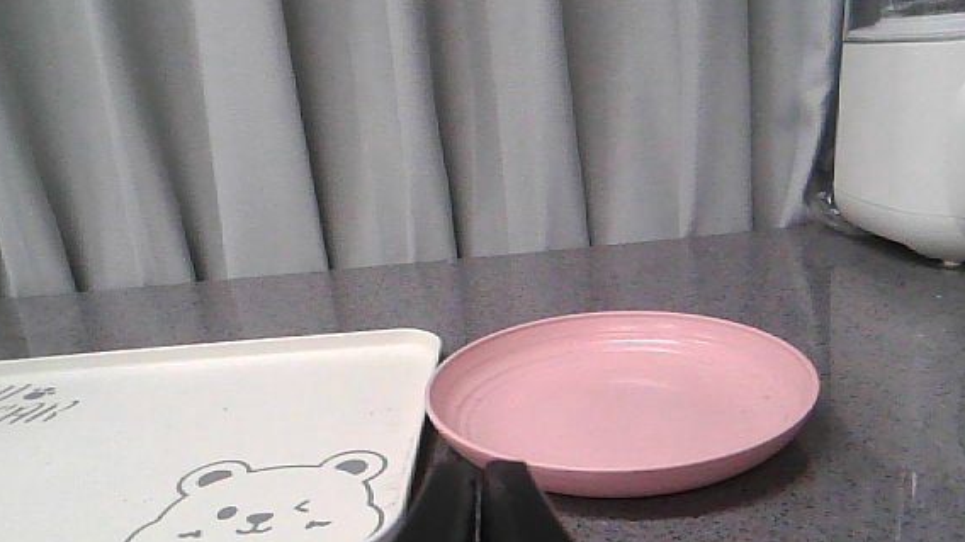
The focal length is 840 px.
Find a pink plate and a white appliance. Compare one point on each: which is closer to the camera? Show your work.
Pink plate: pixel (626, 400), depth ≈ 45.8 cm
White appliance: pixel (940, 121), depth ≈ 59.3 cm
Compare the depths: 45.8 < 59.3
Answer: pink plate
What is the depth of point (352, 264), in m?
0.834
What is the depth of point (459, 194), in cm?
81.8
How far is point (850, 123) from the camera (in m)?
0.697
